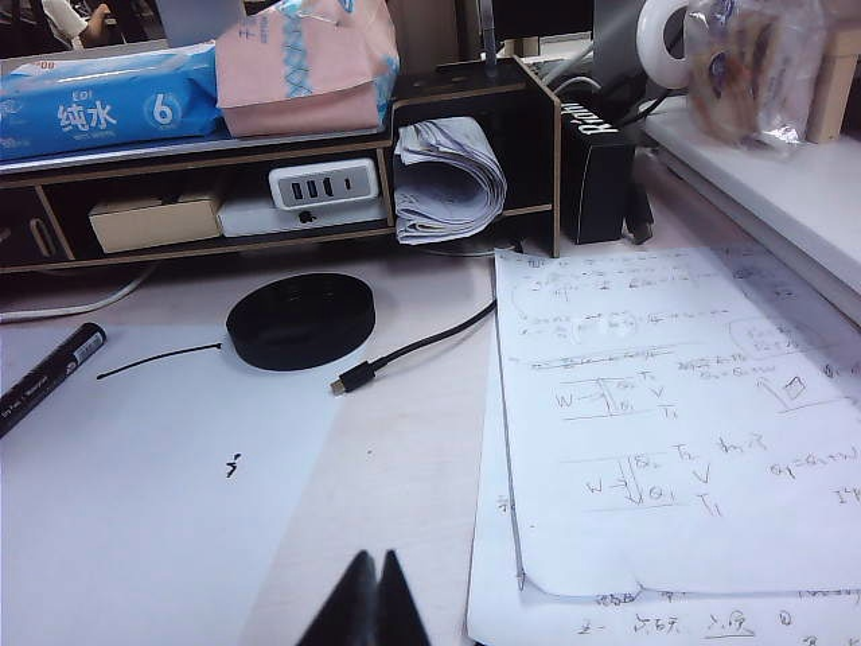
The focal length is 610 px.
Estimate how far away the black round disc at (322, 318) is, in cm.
39.6
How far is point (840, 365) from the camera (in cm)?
33.6
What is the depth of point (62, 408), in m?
0.378
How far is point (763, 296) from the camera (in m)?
0.403
